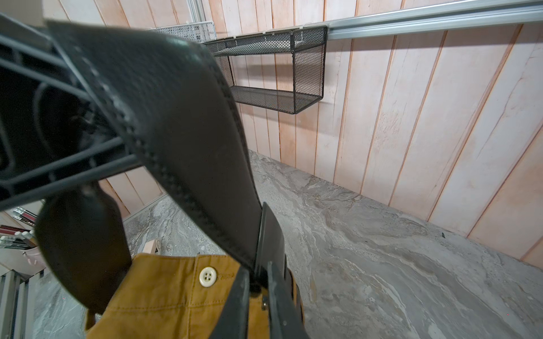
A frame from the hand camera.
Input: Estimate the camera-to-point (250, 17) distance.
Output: Around 0.519 metres.
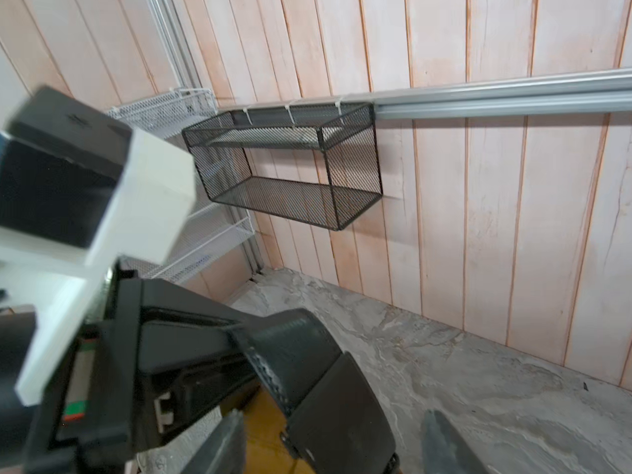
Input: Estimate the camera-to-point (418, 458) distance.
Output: Around 0.426 metres.
